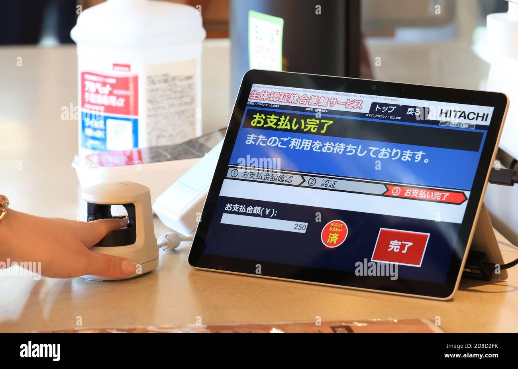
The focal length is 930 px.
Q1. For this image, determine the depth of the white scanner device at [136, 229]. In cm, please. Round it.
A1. 85 cm

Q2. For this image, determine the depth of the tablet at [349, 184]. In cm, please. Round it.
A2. 84 cm

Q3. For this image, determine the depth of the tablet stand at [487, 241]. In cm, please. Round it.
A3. 83 cm

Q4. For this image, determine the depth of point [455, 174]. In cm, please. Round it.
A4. 82 cm

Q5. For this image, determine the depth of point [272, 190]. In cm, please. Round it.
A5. 85 cm

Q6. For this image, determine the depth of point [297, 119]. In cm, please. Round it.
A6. 86 cm

